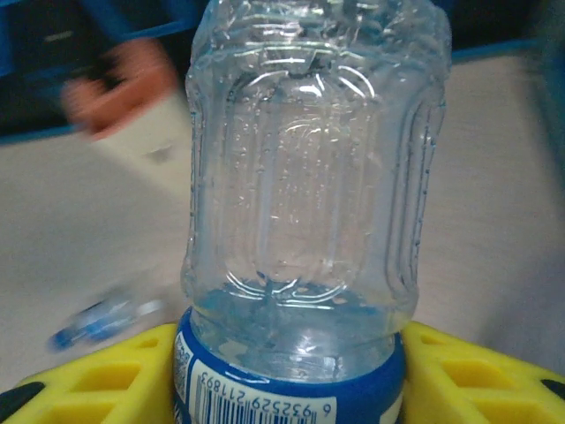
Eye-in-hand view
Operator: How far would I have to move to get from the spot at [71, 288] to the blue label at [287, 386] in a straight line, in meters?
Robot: Around 0.651m
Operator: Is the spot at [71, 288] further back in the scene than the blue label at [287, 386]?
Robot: Yep
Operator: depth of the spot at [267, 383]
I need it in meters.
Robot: Around 0.063m
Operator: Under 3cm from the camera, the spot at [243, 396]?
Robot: Nope
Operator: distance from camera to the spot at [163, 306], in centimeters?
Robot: Around 53.7cm
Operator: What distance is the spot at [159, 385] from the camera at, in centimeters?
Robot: Around 7.5cm
